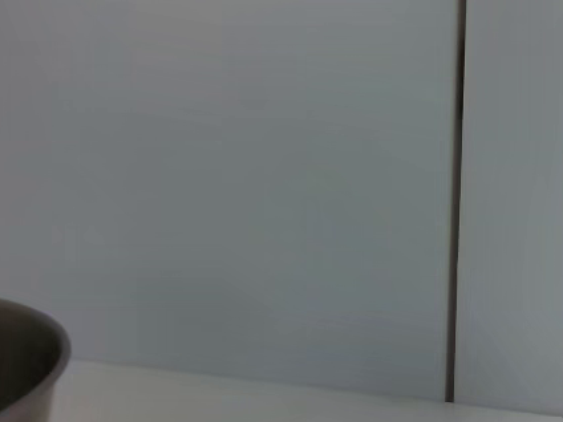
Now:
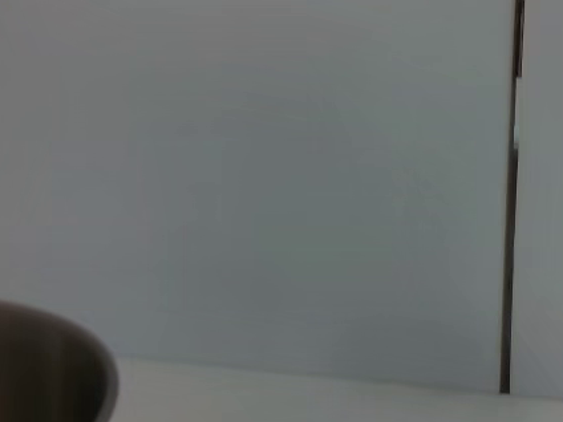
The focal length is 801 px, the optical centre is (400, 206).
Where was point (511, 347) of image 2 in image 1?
[454, 357]
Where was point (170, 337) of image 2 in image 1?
[148, 343]
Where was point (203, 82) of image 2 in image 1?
[184, 113]
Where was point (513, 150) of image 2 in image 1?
[457, 176]
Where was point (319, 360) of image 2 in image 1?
[281, 367]
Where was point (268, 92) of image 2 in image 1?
[240, 122]
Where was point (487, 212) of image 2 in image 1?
[432, 234]
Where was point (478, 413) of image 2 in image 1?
[421, 417]
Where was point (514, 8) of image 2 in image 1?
[455, 53]
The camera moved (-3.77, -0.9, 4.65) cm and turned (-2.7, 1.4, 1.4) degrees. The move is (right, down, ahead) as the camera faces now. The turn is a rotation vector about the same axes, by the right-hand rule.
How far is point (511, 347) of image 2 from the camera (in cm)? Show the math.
Match in image 1: (454, 357)
Lens distortion: small
Without the rotation = (454, 357) rotated by (2.7, -1.4, -1.4) degrees = (437, 317)
Shift in x = 437 - 511 = -74 px
Pixels from centre = 437 - 400 = 37 px
Depth = (focal length · move right - pixels from centre · move ahead) / shift = (801 · (-3.77) - 37 · 4.65) / (-74) = (-3019.77 - 172.05) / (-74) = -3191.82 / (-74) = 43.1 cm
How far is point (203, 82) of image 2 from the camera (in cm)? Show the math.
Match in image 1: (184, 113)
Lens distortion: small
Without the rotation = (184, 113) rotated by (2.7, -1.4, -1.4) degrees = (159, 79)
Shift in x = 159 - 203 = -44 px
Pixels from centre = 159 - 400 = -241 px
Depth = (focal length · move right - pixels from centre · move ahead) / shift = (801 · (-3.77) - (-241) · 4.65) / (-44) = (-3019.77 - (-1120.65)) / (-44) = -1899.12 / (-44) = 43.2 cm
